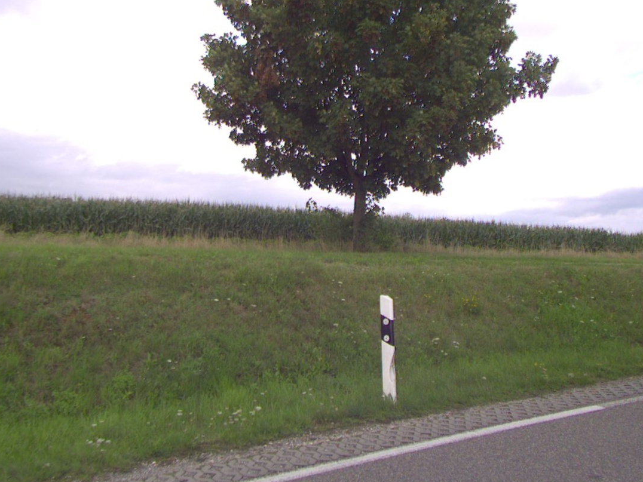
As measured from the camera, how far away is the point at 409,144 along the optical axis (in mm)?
15006

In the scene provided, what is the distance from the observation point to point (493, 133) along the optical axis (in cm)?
1618

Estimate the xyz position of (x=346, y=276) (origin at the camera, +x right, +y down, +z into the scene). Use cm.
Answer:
(39, 55, 948)

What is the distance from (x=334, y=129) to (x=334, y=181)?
12.3 ft

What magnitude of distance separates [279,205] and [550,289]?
1947cm

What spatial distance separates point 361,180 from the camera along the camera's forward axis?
17133 millimetres

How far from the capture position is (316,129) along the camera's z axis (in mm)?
17149

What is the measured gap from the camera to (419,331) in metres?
8.76

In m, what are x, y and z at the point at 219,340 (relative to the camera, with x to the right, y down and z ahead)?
(-1.26, 1.18, 7.23)

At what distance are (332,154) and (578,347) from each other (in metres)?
8.76

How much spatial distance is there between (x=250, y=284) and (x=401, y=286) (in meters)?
2.63

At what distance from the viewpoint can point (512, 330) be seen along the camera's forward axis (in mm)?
9342

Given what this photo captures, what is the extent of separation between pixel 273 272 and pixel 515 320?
399 centimetres

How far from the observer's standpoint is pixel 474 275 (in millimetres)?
10651

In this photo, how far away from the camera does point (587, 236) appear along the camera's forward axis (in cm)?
3547

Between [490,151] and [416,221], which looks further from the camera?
[416,221]

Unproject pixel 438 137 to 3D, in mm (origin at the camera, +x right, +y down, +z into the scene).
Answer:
(3329, -2830, 17155)

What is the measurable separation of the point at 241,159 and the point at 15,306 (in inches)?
530

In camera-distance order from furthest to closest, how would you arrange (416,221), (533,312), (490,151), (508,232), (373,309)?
1. (508,232)
2. (416,221)
3. (490,151)
4. (533,312)
5. (373,309)

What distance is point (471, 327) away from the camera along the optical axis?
931 cm

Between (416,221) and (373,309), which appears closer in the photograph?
(373,309)

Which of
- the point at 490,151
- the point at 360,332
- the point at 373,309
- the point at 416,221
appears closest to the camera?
the point at 360,332

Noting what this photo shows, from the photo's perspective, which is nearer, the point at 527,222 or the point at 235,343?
the point at 235,343
